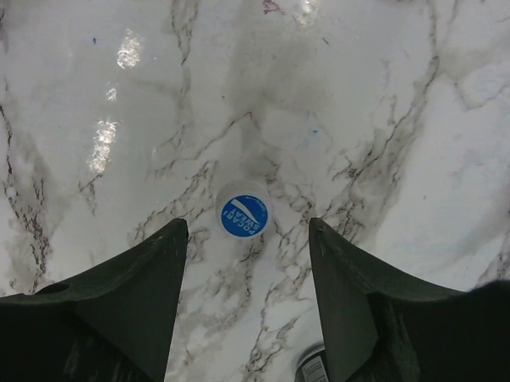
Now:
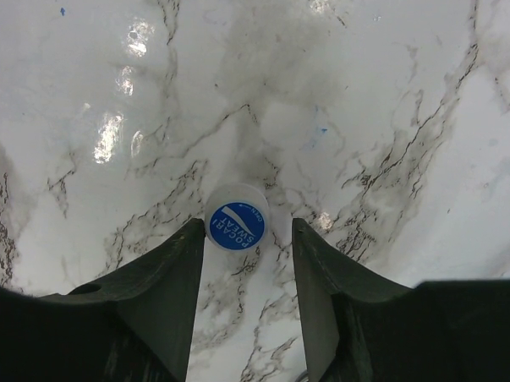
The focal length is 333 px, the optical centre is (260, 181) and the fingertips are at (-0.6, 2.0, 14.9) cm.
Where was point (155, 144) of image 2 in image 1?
[172, 148]
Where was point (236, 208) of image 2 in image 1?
[243, 200]
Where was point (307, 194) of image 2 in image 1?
[303, 187]
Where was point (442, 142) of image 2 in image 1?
[415, 138]
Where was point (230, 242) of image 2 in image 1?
[239, 230]
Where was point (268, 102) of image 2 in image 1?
[267, 110]
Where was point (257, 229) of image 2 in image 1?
[262, 218]
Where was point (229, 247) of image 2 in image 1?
[238, 234]
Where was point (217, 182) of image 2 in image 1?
[226, 179]
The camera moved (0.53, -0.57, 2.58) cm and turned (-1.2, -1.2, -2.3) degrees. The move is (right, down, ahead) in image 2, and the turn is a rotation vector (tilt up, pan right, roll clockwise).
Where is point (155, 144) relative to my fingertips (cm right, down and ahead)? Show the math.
Match in image 1: (172, 148)
Lens distortion: small
Corrected for the turn = (172, 148) rotated by (1.2, 1.2, 2.3) degrees = (181, 138)
Parallax in x = 181 − 155 = 26 px
Pixels from centre = 181 − 260 = -79 px
Depth = (focal length × move right − pixels from centre × move ahead) / parallax = (333 × 0.53 − (-79) × 2.58) / 26 = (176.49 − (-203.82)) / 26 = 380.31 / 26 = 14.6 cm
Right of the camera = (x − centre x) × depth / focal length = (155 − 260) × 14.6 / 333 = -4.6 cm
Down from the camera = (y − centre y) × depth / focal length = (144 − 181) × 14.6 / 333 = -1.6 cm
From the fingertips = (right, down, depth) − fingertips = (-4.6, -1.6, 14.6) − (-0.6, 2.0, 14.9) = (-4.0, -3.6, -0.3) cm
Would closing now pinch that exact spot? no
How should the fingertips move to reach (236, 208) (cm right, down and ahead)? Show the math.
Match in image 1: (243, 200)
Lens distortion: small
Corrected for the turn = (243, 200) rotated by (1.2, 1.2, 2.3) degrees = (249, 192)
Parallax in y = 192 − 208 = -16 px
Pixels from centre = 192 − 181 = 11 px
Depth = (focal length × move down − pixels from centre × move ahead) / parallax = (333 × (-0.57) − 11 × 2.58) / (-16) = (-189.81 − 28.38) / (-16) = -218.19 / (-16) = 13.6 cm
Right of the camera = (x − centre x) × depth / focal length = (236 − 260) × 13.6 / 333 = -1.0 cm
Down from the camera = (y − centre y) × depth / focal length = (208 − 181) × 13.6 / 333 = 1.1 cm
From the fingertips = (right, down, depth) − fingertips = (-1.0, 1.1, 13.6) − (-0.6, 2.0, 14.9) = (-0.4, -0.9, -1.3) cm
Would closing now pinch that exact spot? maybe
